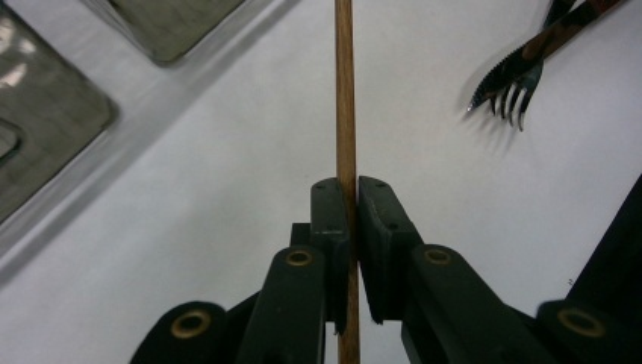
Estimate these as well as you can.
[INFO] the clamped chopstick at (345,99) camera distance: 4 inches.
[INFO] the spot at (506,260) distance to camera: 7 inches.
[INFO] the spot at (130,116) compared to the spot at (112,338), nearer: The spot at (112,338).
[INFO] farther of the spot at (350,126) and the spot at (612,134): The spot at (612,134).
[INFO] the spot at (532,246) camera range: 7 inches.
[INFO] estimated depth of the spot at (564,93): 8 inches.
